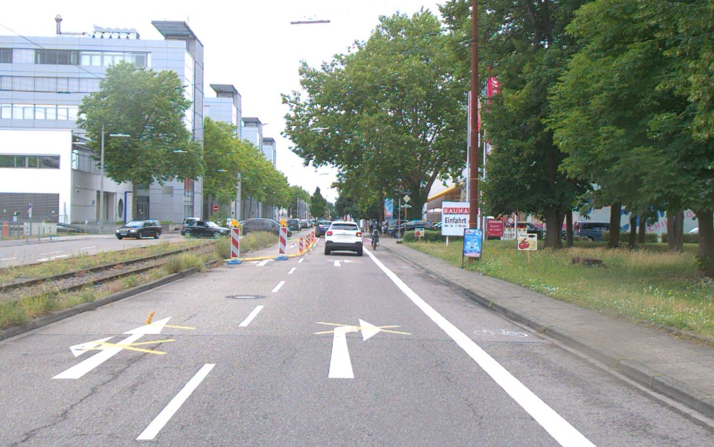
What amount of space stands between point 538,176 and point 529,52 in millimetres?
9799

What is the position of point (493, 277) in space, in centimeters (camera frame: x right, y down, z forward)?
(385, 145, 2162)

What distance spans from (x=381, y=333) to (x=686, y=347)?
4117 millimetres

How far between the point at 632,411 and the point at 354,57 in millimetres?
68963

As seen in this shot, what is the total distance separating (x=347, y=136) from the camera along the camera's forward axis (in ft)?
235

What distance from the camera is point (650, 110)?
20.3 metres

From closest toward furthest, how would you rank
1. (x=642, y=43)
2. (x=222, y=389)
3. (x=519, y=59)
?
1. (x=222, y=389)
2. (x=642, y=43)
3. (x=519, y=59)

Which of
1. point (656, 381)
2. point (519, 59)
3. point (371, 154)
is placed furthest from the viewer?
point (371, 154)

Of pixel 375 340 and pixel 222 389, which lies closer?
pixel 222 389

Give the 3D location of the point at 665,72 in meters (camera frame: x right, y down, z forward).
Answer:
(8.04, -3.74, 19.85)

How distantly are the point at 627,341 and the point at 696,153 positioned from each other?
10057mm

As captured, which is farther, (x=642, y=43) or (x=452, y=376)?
(x=642, y=43)

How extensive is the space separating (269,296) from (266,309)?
8.46 ft

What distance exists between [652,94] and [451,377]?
1449 centimetres

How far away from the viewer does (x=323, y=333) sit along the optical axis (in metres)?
11.0

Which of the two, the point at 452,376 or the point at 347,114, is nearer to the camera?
the point at 452,376

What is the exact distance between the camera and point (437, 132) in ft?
231

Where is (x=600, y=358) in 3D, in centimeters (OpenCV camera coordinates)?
(299, 158, 942)

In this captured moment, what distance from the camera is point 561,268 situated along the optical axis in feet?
80.4

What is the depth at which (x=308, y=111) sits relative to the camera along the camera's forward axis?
78590mm

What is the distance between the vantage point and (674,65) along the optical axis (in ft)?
66.3

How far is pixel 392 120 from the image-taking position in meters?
77.3

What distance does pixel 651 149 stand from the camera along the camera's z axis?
66.5 ft
